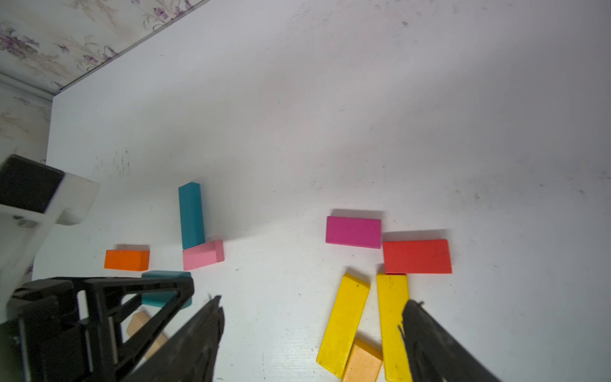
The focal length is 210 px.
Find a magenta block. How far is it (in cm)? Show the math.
Location: (348, 231)
Endpoints: (326, 230), (381, 234)
Span in pixels = sqrt((381 - 326)**2 + (234 - 230)**2) = 55 px
Real span ~ 5.8 cm
Distance = focal length * real span / span in pixels = 210 * 5.8 / 55 = 22.1 cm
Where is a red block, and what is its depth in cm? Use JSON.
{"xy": [408, 256], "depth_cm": 21.5}
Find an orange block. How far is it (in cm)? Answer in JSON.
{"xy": [363, 366], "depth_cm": 21.4}
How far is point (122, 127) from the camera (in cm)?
42.2
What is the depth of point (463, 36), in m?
0.245
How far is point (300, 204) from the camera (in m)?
0.272
